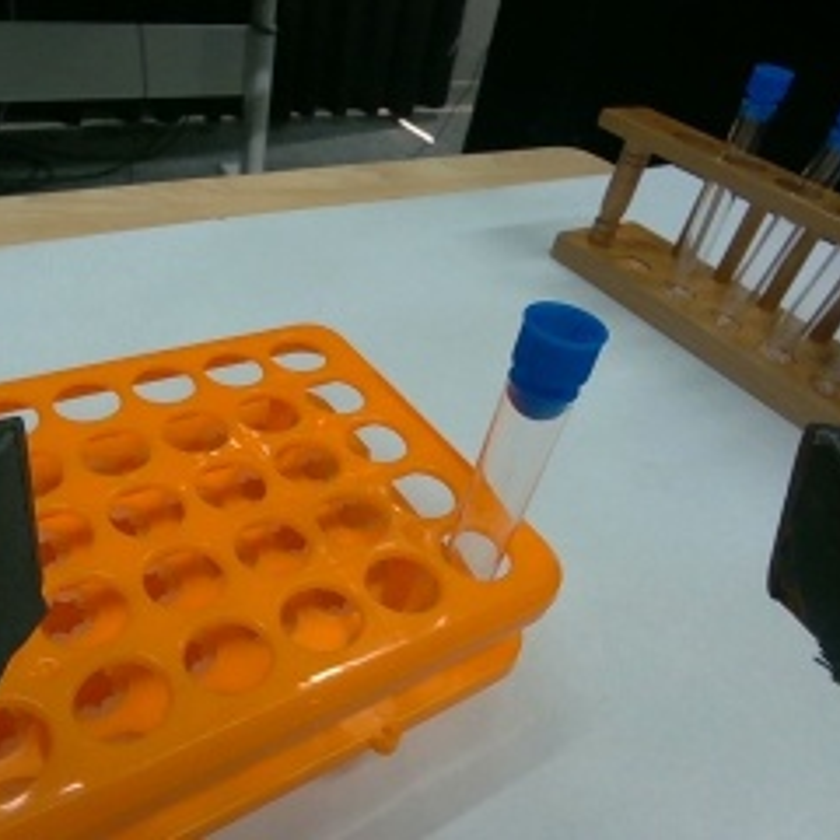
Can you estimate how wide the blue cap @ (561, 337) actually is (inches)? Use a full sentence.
To grasp the blue cap @ (561, 337), the gripper must open about 0.6in.
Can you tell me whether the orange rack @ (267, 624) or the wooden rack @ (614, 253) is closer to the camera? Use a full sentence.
Comparing the orange rack @ (267, 624) and the wooden rack @ (614, 253), the smaller distance from the camera belongs to the orange rack.
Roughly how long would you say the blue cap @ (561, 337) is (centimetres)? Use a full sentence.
The object referred to as the blue cap @ (561, 337) is roughly 2.2cm long.
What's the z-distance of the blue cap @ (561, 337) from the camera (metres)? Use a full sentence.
The blue cap @ (561, 337) is at a depth of 0.142m.
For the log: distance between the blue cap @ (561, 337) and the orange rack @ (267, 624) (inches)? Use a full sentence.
The actual distance between the blue cap @ (561, 337) and the orange rack @ (267, 624) is close to 3.3in.
